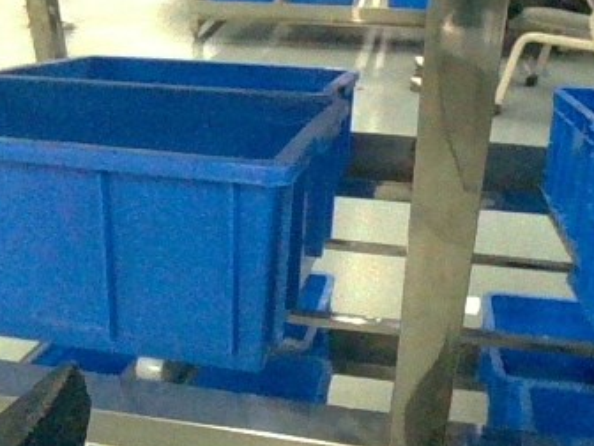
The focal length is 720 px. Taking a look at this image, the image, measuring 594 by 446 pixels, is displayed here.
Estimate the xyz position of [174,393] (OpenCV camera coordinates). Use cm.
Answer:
(-9.3, 13.0, 54.7)

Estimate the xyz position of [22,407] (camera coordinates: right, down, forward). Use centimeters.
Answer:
(-3.4, 2.3, 8.9)

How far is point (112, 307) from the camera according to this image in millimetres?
559

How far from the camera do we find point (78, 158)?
51.3cm

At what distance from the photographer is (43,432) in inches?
3.43

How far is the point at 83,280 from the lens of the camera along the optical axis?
55.8 cm

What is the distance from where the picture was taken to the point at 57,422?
0.091 metres

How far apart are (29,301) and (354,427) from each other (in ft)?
0.904

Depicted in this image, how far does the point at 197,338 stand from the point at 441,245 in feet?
0.766

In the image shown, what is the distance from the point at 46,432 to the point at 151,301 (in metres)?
0.475

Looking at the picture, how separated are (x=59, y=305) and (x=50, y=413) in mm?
510

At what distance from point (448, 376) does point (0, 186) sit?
0.354 metres

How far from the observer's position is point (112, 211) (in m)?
0.534

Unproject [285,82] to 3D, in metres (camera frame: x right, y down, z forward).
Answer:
(-0.017, -0.218, 1.115)

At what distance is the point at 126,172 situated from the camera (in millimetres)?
516

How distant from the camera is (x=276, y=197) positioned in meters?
0.512

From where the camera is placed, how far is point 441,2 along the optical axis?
0.345 m
